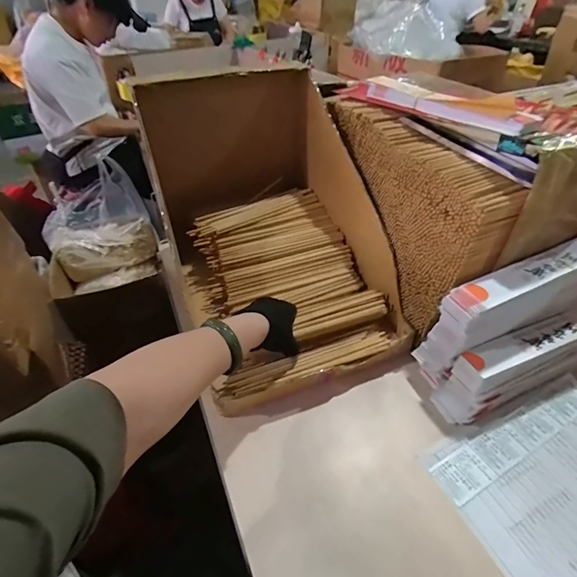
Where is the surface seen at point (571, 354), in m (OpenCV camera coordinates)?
(0.419, 0.098, 0.543)

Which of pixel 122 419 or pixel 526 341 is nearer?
pixel 122 419

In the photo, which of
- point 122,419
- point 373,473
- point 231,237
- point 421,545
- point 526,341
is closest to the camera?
point 122,419

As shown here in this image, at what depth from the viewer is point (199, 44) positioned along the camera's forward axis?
7.198 feet

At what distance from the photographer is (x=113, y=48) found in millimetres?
1710

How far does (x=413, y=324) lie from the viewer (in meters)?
0.576

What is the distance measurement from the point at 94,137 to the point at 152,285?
0.766 metres

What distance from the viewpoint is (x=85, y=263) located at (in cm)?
99.5

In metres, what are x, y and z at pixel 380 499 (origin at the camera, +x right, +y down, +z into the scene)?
(0.108, 0.246, 0.426)

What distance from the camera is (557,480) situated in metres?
0.443

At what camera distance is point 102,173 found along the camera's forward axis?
3.348 feet

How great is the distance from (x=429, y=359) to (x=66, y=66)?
1.306 metres

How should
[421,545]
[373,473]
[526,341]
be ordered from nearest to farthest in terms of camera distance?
1. [421,545]
2. [373,473]
3. [526,341]

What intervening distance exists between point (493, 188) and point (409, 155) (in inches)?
5.08

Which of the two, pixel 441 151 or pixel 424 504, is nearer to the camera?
pixel 424 504

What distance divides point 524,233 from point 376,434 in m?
0.328

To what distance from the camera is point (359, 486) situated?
43.8cm

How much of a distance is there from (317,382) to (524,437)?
28.2 cm

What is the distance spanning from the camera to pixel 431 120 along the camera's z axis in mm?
557

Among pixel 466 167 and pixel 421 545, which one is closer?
pixel 421 545

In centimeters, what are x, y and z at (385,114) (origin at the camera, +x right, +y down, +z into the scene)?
(16.1, -28.8, 60.4)

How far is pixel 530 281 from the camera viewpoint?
0.471 meters

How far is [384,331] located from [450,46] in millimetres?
916
